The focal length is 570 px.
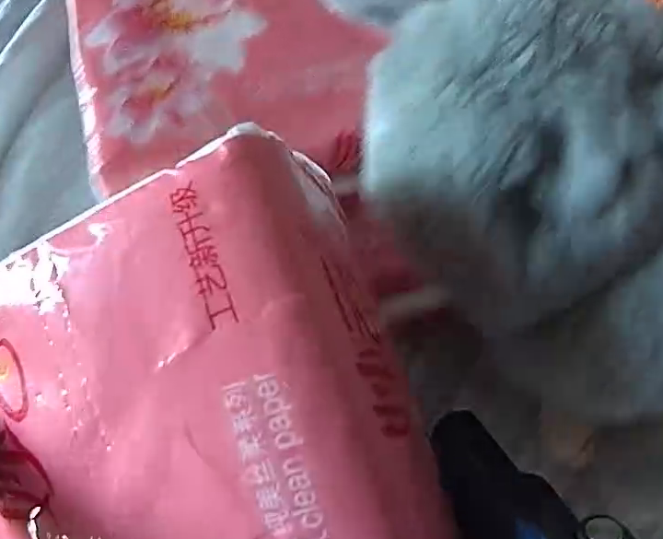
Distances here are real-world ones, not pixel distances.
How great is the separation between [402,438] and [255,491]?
26mm

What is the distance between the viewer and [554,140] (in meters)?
0.094

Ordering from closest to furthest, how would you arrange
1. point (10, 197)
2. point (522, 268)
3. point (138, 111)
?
1. point (522, 268)
2. point (138, 111)
3. point (10, 197)

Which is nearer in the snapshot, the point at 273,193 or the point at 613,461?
the point at 273,193

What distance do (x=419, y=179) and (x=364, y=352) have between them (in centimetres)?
3.5

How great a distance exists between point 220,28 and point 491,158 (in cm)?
9.0

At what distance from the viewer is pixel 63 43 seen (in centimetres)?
21.2

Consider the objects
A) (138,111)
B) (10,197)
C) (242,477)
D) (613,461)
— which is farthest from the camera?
(10,197)

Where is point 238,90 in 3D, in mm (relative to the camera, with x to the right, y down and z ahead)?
(-23, -46, 139)

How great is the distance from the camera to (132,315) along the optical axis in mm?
87

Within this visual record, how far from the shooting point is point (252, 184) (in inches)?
3.46

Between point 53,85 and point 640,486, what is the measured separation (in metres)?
0.261

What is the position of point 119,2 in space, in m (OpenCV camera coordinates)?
(-0.061, -0.081, 0.148)

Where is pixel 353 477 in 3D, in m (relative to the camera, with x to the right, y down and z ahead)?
(0.004, 0.030, 0.079)

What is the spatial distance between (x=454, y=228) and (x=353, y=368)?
35 millimetres

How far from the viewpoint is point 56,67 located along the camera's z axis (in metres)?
0.205

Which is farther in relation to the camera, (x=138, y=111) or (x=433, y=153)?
(x=138, y=111)

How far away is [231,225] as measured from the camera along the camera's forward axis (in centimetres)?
8.6

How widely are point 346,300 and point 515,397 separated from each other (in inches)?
3.70

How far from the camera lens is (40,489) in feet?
0.285

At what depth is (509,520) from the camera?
0.274ft

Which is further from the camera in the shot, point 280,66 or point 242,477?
point 280,66

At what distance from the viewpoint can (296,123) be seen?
0.137 metres
